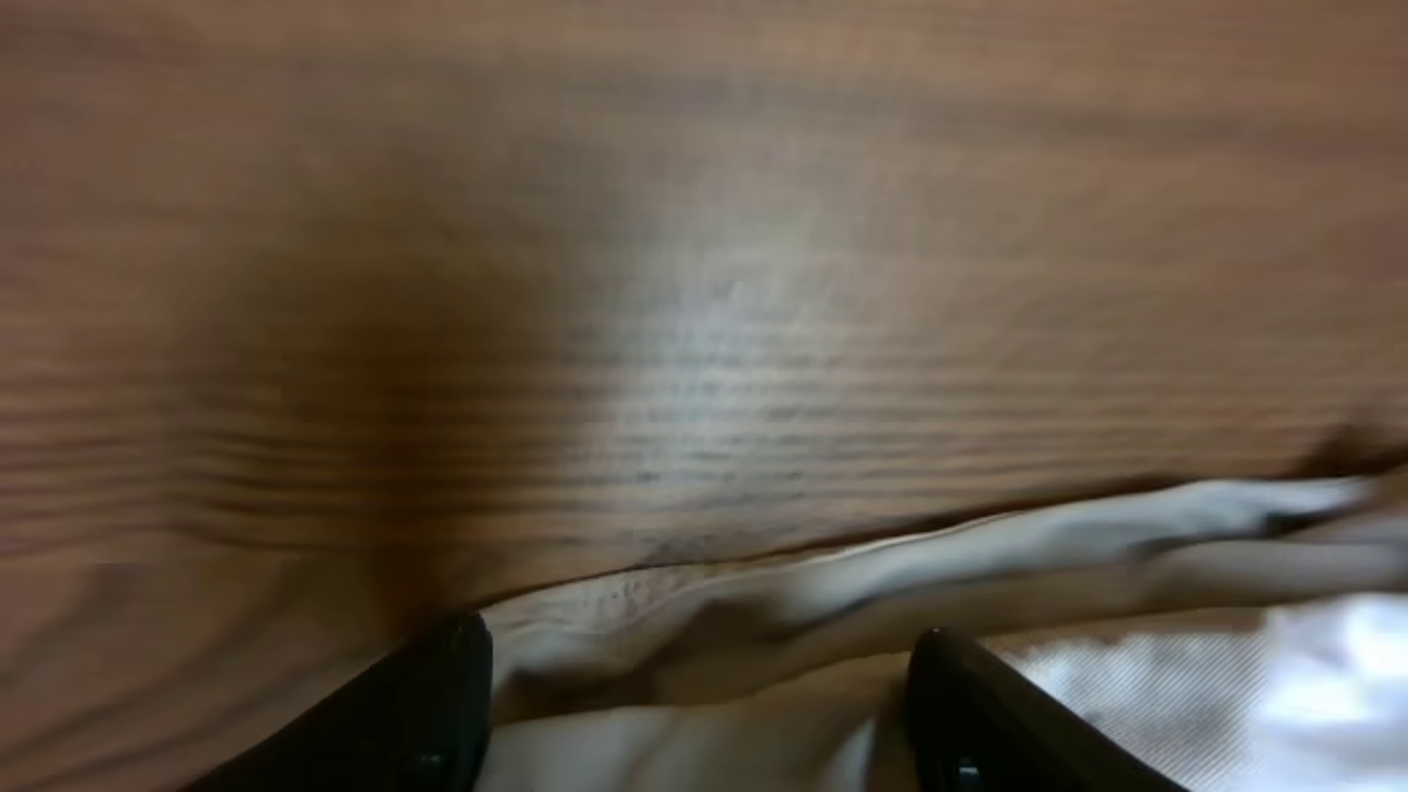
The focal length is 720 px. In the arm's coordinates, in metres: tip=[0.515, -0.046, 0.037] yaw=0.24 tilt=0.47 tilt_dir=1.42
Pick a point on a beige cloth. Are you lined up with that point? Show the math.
Beige cloth: pixel (696, 678)
Spot straight below the gripper: (658, 568)
Gap right in the image ≈ 0.006 m
Gap up in the image ≈ -0.021 m
Image right, in the arm's axes = (cos(yaw), sin(yaw)) = (cos(0.24), sin(0.24)) = (0.971, 0.238)
Image up, in the arm's axes = (-sin(yaw), cos(yaw)) = (-0.238, 0.971)
Move = gap right × image right + gap up × image up = 0.006 × (0.971, 0.238) + (-0.021) × (-0.238, 0.971) = (0.011, -0.019) m
Target = tip + move = (0.515, -0.046) + (0.011, -0.019) = (0.526, -0.065) m
Length of the move = √(0.011² + (-0.019)²) = 0.022 m
Lined up (within 0.02 m)? 0.022 ≥ 0.02, so no
